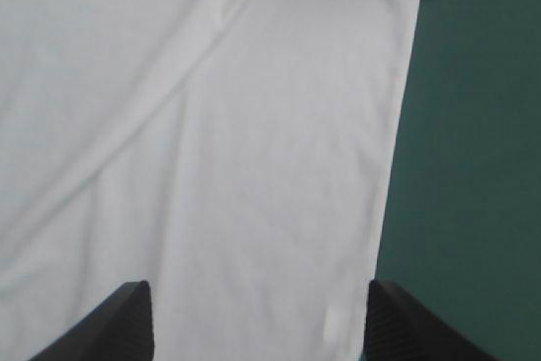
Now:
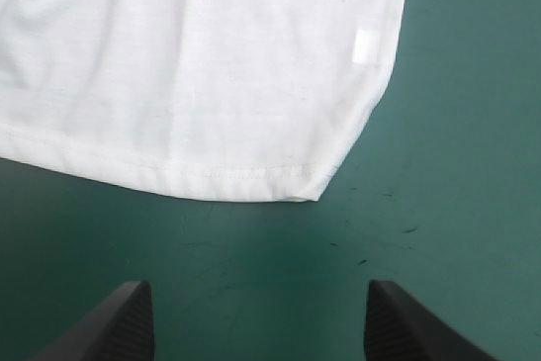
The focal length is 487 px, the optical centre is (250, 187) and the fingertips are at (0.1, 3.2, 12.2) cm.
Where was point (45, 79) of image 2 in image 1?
[14, 342]
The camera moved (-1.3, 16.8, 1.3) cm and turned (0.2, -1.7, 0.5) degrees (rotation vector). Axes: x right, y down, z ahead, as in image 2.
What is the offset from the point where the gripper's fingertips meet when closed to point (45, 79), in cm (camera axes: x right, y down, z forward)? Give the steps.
Same point in image 1: (14, 342)
Lens distortion: small
With the camera's turn undone = (14, 342) rotated by (-0.2, 1.7, -0.5) degrees = (33, 344)
Disparity in y = 344 - 79 = 265 px
Pixels from centre = 344 - 187 = 157 px
Depth = (focal length * move down - pixels from centre * move ahead) / disparity = (487 * 16.8 - 157 * 1.3) / 265 = (8181.6 - 204.1) / 265 = 7977.5 / 265 = 30.1 cm
Right of the camera = (x - centre x) * depth / focal length = (45 - 250) * 30.1 / 487 = -12.7 cm
Down from the camera = (y - centre y) * depth / focal length = (79 - 187) * 30.1 / 487 = -6.7 cm
Offset = (right, down, depth) - fingertips = (-12.7, -6.7, 30.1) - (0.1, 3.2, 12.2) = (-12.8, -9.9, 17.9) cm
Is that point where the fingertips would close? no
